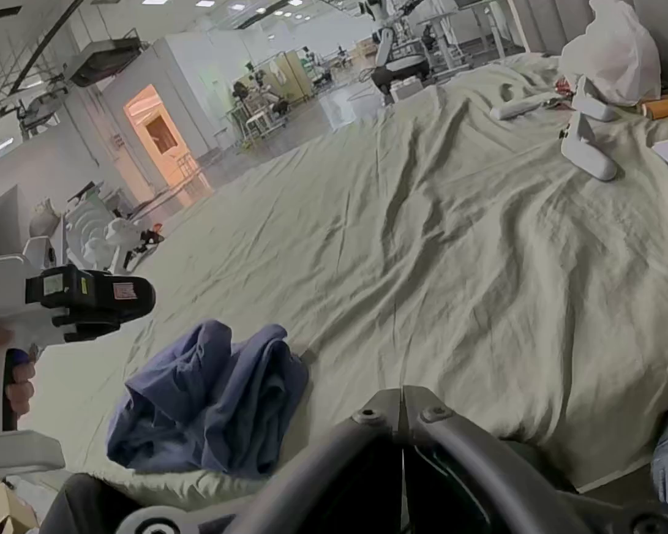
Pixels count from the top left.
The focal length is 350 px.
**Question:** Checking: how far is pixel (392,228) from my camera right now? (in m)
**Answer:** 0.46 m.

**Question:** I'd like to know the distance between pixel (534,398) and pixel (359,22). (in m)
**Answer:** 7.35 m.

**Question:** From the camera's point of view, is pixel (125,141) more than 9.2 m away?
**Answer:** No.

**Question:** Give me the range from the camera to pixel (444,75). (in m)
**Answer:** 3.34 m.

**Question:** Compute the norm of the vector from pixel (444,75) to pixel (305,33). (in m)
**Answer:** 4.14 m.

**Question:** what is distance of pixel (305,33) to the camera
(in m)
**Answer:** 6.01 m.

